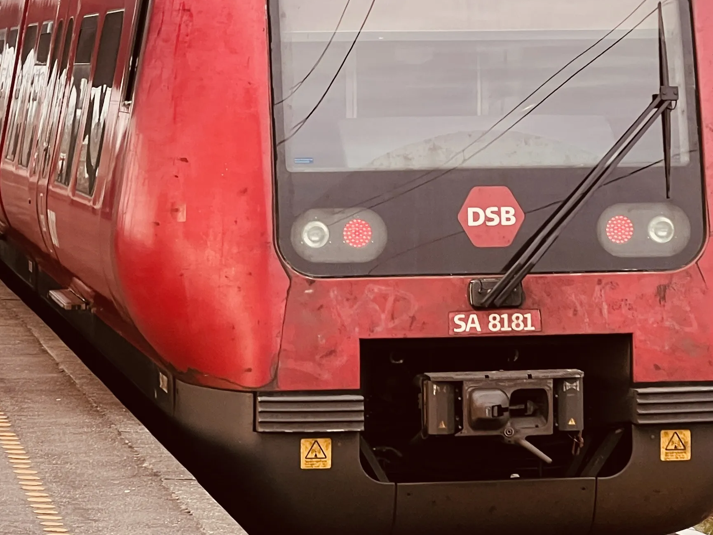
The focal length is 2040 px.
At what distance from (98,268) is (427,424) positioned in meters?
2.09

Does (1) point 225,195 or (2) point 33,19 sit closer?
(1) point 225,195

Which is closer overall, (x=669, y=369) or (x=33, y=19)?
(x=669, y=369)

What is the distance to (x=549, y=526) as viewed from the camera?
25.4ft

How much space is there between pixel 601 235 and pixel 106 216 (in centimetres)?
214

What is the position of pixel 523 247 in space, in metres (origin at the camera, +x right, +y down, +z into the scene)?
(0.63, -0.08, 7.66)

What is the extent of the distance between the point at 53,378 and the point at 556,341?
381 cm

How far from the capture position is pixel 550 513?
7693mm

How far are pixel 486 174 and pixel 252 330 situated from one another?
3.54 ft

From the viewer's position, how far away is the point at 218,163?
7602 mm

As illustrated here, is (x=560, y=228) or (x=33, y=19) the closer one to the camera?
(x=560, y=228)

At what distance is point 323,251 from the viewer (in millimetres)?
7570

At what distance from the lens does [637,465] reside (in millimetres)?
7698

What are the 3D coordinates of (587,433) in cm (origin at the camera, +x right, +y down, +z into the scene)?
(88, 63, 786)

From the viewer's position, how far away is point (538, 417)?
7575 mm

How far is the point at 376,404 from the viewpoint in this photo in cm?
783

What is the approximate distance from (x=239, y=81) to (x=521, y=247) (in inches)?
48.5

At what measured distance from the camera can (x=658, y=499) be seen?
778 cm

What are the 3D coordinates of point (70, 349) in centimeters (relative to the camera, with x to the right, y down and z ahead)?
(-168, 48, 1197)

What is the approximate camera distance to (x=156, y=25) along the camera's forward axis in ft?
25.9

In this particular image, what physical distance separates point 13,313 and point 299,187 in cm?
661
